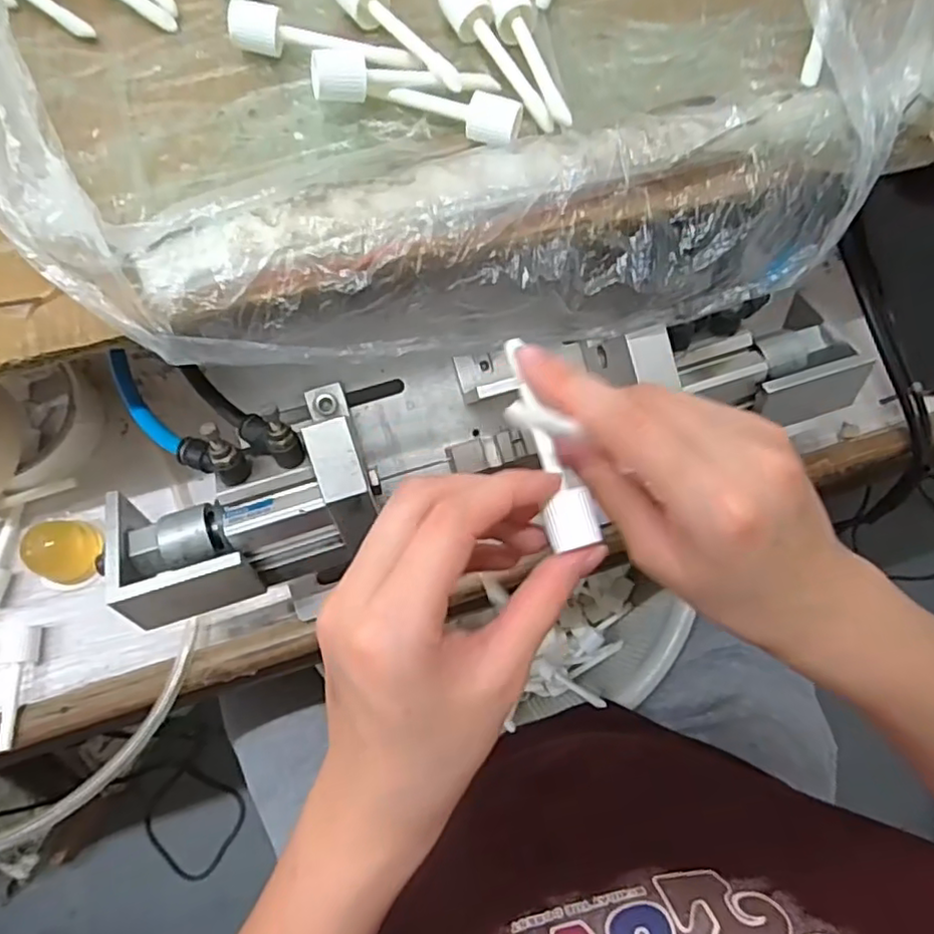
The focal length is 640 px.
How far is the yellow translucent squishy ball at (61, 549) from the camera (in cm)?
35.9
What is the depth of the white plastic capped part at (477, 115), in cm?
27.3
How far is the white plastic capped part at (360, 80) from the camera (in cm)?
27.4
